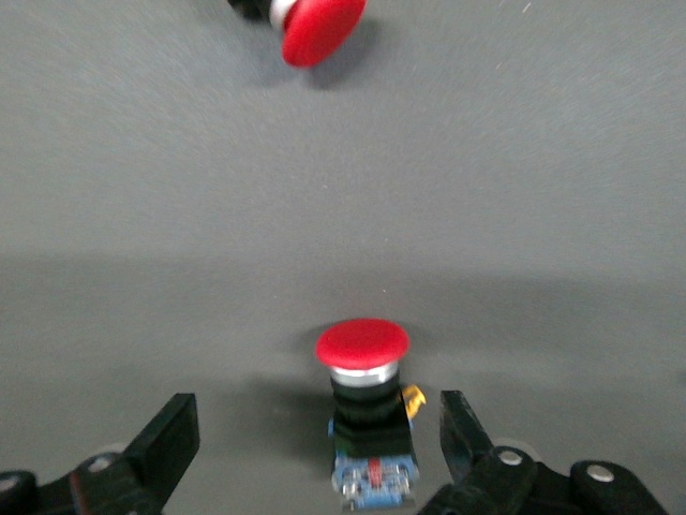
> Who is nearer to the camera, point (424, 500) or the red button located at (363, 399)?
the red button located at (363, 399)
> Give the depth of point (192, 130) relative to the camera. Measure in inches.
6.8 in
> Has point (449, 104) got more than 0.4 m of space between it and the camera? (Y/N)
N
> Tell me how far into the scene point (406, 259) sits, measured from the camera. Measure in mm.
179 mm
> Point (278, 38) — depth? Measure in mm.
167 mm
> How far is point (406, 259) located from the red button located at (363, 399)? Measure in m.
0.061 m
